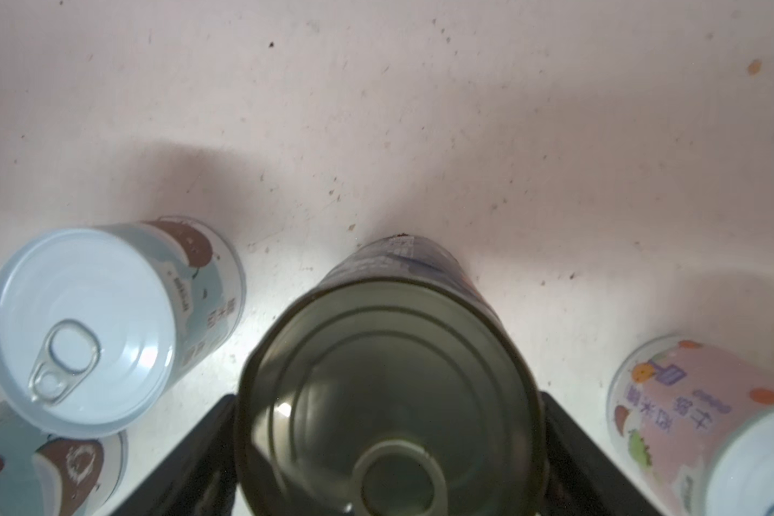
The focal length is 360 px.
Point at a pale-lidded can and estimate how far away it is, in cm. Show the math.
Location: (115, 304)
Endpoints: (41, 236), (172, 384)
Apparent size = √((172 − 41)² + (384 − 236)²) = 198 px
Physical size ≈ 7.2 cm
Depth = focal length × physical size ÷ apparent size = 360 × 7.2 ÷ 198 = 13.1 cm
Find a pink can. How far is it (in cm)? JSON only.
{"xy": [752, 458], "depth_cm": 12.9}
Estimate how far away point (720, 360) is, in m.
0.161
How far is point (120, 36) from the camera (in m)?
0.196
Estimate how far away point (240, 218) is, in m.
0.196
